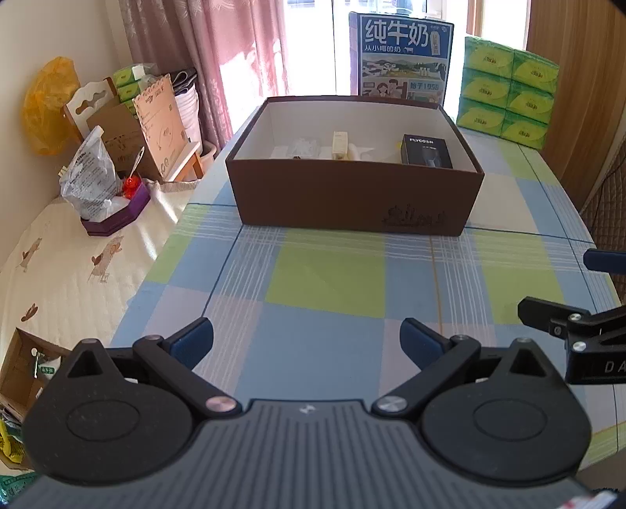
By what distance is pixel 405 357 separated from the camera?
29.4 centimetres

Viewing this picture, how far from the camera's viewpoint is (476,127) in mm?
630

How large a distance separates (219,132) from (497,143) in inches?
61.15

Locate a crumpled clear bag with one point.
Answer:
[90,176]

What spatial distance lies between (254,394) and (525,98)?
2.746 feet

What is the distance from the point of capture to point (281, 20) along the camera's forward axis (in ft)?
3.812

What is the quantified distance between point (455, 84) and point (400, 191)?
49.9 centimetres

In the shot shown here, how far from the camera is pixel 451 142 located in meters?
0.434

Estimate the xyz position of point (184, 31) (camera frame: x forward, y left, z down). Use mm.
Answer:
(1179, 685, -1210)

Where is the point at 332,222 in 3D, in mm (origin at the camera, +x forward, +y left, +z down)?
(424, -36, -39)

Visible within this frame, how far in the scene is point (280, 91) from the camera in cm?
151.5

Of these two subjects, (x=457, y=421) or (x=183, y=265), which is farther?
(x=183, y=265)

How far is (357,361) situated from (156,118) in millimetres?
1250

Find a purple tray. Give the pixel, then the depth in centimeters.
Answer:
[117,217], 88.1 centimeters

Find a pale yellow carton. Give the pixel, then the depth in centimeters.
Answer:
(339,144), 51.7 centimeters

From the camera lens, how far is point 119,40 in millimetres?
1250

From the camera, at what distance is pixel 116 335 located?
12.72 inches

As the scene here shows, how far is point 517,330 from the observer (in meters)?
0.295

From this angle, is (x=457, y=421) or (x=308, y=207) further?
(x=308, y=207)

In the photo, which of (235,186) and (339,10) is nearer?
(235,186)
